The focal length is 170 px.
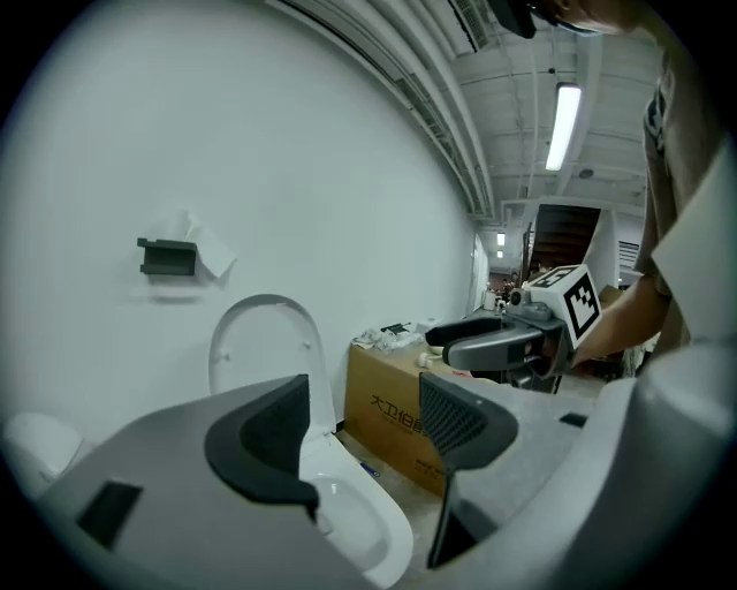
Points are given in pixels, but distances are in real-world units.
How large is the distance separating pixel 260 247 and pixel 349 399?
98.2cm

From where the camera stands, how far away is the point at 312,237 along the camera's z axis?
751 millimetres

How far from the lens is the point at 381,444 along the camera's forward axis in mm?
803

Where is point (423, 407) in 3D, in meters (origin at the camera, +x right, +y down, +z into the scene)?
(0.031, 0.063, 0.083)

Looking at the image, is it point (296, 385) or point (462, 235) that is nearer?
point (296, 385)

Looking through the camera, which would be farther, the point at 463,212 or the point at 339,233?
the point at 463,212

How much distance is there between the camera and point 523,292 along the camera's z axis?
0.533ft

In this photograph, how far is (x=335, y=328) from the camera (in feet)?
2.994

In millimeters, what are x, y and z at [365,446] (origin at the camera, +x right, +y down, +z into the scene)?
(-11, 983, 890)

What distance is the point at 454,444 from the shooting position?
56mm

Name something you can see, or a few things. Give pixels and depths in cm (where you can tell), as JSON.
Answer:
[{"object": "bowl", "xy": [359, 524]}, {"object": "seat", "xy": [264, 345], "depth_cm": 47.5}]

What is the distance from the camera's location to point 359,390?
36.63 inches

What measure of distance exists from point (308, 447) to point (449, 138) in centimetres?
271.2

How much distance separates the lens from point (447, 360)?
0.143 m

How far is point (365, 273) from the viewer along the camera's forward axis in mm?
1041

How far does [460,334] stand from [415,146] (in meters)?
1.861

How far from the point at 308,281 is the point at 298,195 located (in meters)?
0.385

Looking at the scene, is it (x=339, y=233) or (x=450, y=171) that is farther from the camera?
(x=450, y=171)
